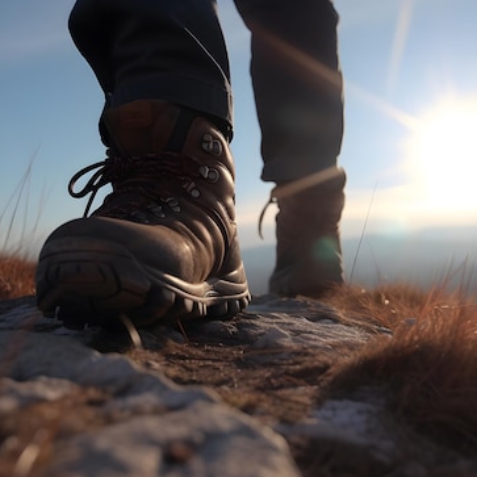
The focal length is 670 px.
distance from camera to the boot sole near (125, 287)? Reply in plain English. The boot sole near (125, 287) sits about 56.2 centimetres away.
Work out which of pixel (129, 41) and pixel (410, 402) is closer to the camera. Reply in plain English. It looks like pixel (410, 402) is nearer.
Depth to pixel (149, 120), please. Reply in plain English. 71.1 centimetres or so.
